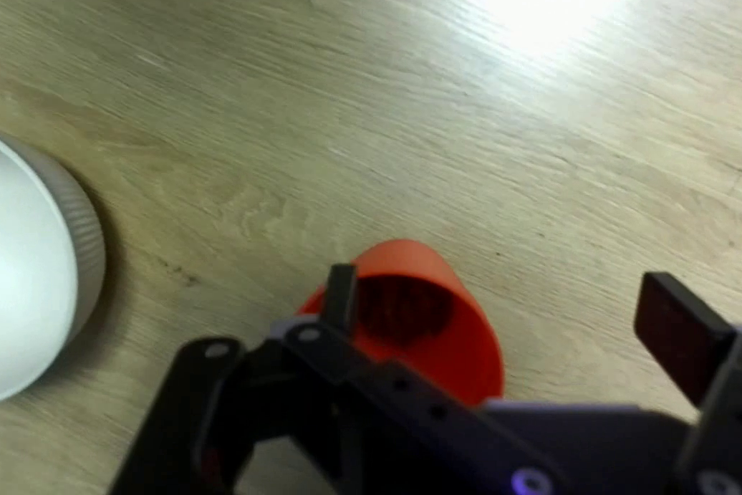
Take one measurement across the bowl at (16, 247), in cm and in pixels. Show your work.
Physical span ~ 12.6 cm
Edge pixels: (16, 140), (16, 394)
Apparent span = 394 - 140 = 254 px
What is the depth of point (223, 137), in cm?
29.3
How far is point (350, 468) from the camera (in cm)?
10.0
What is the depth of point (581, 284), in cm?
29.5
